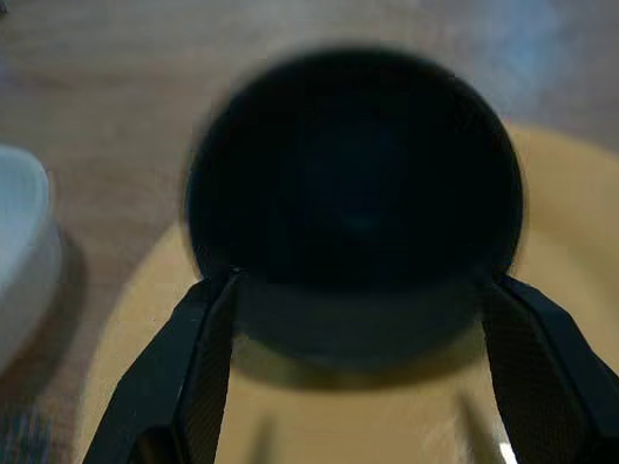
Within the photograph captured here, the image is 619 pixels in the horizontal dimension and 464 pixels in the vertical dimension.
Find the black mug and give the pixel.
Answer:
(355, 198)

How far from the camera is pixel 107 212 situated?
0.774 feet

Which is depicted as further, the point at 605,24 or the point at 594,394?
the point at 605,24

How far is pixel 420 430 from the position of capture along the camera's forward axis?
0.13 metres

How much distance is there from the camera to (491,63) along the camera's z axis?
9.75 inches

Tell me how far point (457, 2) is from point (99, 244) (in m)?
0.26

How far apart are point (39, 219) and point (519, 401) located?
0.18 metres

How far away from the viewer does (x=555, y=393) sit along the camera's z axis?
0.07 meters

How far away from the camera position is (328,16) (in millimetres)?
322

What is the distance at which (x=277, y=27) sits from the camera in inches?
12.96

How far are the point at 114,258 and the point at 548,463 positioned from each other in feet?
0.63

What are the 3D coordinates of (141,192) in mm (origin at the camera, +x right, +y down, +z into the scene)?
(-86, -20, 241)

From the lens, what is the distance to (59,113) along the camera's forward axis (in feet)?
1.06

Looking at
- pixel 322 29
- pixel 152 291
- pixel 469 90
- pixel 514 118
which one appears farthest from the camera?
pixel 322 29

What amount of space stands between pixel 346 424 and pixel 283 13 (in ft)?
0.98

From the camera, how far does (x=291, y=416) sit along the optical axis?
0.14m

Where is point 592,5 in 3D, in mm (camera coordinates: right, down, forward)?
(157, -126, 260)

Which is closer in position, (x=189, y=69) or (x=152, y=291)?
(x=152, y=291)
